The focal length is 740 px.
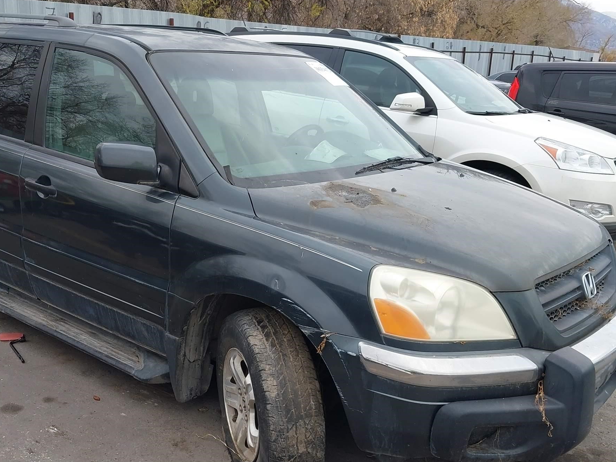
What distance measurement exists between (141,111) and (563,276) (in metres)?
2.02

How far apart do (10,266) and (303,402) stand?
222cm

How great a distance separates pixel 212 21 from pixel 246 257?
46.1 feet

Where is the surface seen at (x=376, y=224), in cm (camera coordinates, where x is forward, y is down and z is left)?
(297, -3, -27)

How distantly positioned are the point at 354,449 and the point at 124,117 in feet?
6.37

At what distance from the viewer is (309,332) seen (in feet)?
9.01

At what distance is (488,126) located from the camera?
692 cm

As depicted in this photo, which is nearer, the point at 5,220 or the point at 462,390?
the point at 462,390

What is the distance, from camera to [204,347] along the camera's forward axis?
333 cm

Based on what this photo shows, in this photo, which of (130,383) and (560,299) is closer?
(560,299)

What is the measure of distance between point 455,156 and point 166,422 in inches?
165

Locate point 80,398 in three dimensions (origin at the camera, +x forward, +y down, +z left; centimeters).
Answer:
(380, 89, 120)

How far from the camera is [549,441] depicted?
8.86ft

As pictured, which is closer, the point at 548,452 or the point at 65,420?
the point at 548,452

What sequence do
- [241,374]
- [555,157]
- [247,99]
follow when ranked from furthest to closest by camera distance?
1. [555,157]
2. [247,99]
3. [241,374]

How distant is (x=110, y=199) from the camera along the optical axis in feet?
11.4

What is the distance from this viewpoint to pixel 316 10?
24.9m

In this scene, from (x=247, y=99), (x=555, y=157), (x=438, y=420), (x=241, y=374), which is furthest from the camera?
(x=555, y=157)

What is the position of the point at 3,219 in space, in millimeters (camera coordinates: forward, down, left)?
(4086, -68, 1723)

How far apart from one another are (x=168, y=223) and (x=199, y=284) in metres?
0.33

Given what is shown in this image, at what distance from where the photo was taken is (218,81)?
3.69 metres

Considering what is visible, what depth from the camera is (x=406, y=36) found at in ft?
65.1

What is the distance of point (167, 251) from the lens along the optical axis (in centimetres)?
323
